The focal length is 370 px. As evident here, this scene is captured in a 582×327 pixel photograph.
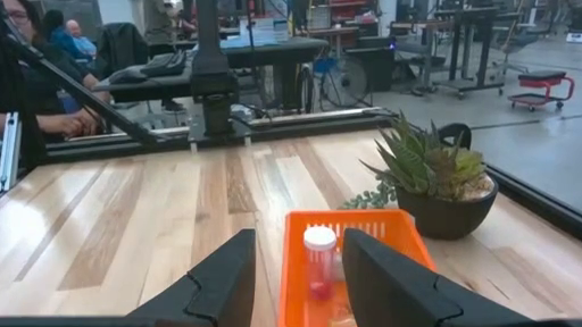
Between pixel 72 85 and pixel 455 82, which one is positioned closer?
pixel 72 85

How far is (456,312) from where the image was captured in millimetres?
61

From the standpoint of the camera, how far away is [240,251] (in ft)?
0.28

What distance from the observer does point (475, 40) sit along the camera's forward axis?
11.908ft

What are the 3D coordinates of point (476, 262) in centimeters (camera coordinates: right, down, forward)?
(18.4, 9.9, 37.4)

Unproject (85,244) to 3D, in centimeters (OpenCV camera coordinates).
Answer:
(-24.8, 9.8, 42.4)

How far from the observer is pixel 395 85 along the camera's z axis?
3.85m

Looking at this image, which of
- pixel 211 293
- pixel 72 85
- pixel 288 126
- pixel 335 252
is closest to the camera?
pixel 211 293

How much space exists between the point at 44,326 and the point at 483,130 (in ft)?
10.81

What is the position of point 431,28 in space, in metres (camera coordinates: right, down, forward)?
(1.320, -1.273, 3.635)

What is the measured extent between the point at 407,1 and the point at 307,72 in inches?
94.30

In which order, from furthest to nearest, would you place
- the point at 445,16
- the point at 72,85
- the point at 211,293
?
the point at 445,16, the point at 72,85, the point at 211,293

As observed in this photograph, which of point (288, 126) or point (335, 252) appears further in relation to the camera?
point (288, 126)

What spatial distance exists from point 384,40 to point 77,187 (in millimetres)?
3340

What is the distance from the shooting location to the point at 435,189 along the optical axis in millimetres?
377

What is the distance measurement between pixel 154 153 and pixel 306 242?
19.97 inches

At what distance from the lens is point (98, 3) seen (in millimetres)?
3152

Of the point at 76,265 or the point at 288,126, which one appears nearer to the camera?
the point at 76,265

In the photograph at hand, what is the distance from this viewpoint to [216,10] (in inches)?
26.56

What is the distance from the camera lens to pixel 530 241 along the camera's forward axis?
40.3 cm

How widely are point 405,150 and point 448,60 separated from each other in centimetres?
377.0

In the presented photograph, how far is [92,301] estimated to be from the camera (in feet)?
1.10

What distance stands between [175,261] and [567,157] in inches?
108.88
